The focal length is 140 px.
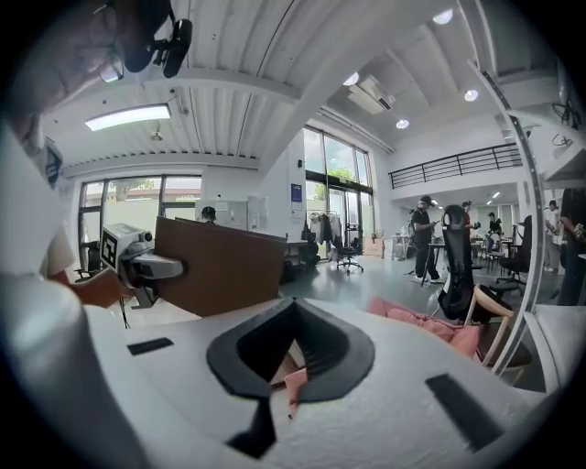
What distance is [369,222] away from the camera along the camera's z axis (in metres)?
4.935

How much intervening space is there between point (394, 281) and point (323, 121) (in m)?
4.855

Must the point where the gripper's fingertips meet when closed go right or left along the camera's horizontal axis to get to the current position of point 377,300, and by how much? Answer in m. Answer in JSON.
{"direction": "right", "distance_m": 0.559}

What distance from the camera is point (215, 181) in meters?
2.673

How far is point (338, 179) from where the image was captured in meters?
4.338

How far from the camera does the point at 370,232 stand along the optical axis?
16.131 ft

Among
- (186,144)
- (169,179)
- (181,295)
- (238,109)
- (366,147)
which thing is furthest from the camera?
(366,147)

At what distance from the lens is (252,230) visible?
2609 mm

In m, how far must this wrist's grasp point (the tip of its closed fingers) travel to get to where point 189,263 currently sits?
0.163

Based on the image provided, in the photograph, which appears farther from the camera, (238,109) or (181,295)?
(238,109)

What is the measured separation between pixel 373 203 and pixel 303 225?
3.435 meters

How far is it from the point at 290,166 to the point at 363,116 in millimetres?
3639

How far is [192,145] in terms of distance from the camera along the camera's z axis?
208.2 cm

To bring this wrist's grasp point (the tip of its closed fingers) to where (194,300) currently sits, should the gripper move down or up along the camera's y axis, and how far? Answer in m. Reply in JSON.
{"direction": "down", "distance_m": 0.064}

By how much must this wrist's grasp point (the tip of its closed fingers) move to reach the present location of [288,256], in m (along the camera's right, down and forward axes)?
(-0.111, 0.609, 3.108)

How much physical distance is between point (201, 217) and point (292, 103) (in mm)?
2223

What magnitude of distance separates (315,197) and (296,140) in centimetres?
171.5

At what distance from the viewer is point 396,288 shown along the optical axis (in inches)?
79.26

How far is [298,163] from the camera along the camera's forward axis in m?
3.514

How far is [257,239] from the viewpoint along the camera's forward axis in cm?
17.8

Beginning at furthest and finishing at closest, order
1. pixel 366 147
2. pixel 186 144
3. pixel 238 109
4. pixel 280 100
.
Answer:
pixel 366 147 → pixel 186 144 → pixel 238 109 → pixel 280 100

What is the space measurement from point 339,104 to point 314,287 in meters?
5.471

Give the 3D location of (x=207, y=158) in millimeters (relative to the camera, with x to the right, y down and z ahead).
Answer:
(-1854, -1501, 2502)

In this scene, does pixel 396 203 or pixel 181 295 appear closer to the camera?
pixel 181 295

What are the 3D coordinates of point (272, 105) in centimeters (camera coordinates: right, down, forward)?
(-28.7, -163.5, 148.5)

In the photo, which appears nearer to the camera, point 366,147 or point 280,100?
point 280,100

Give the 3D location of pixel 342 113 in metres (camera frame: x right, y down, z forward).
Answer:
(1.698, -3.982, 3.835)
